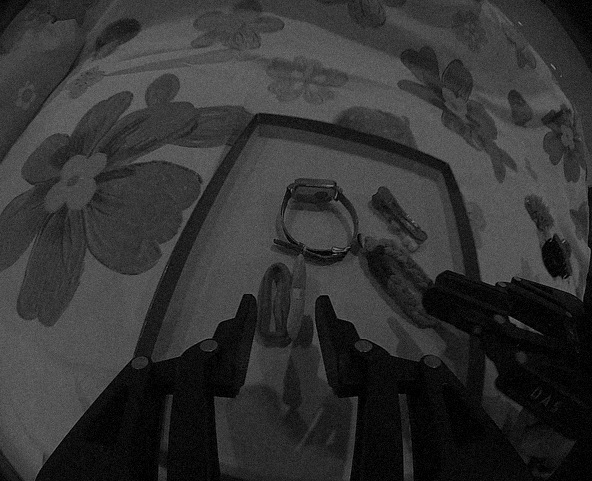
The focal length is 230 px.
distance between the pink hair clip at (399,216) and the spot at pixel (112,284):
22.1 centimeters.
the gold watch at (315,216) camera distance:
18.0 centimeters.
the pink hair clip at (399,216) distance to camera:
17.9 centimeters.
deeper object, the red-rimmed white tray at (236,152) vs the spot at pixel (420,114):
The spot at pixel (420,114).
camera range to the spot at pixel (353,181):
20.4 centimeters.
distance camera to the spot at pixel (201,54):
23.7 centimeters.
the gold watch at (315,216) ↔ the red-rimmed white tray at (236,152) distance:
8.7 centimeters.
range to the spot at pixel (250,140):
20.7 centimeters.
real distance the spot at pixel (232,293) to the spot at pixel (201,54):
32.9 centimeters.
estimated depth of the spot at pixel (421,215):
19.6 centimeters.
